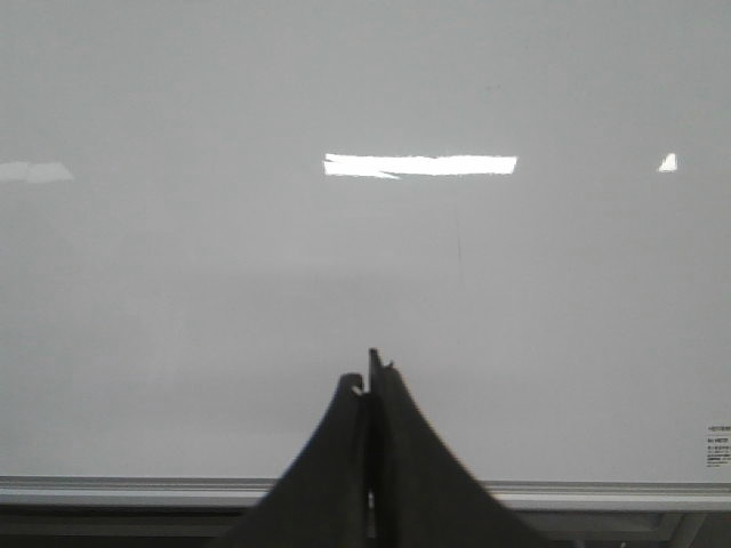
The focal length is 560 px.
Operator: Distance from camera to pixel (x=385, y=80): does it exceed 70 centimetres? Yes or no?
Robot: No.
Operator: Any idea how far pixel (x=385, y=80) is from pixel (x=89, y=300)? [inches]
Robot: 9.2
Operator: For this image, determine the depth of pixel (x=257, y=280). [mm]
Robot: 360
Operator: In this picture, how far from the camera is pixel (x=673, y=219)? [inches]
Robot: 13.8
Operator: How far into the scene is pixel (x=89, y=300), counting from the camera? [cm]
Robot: 36.5
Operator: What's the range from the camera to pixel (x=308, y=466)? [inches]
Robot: 3.1
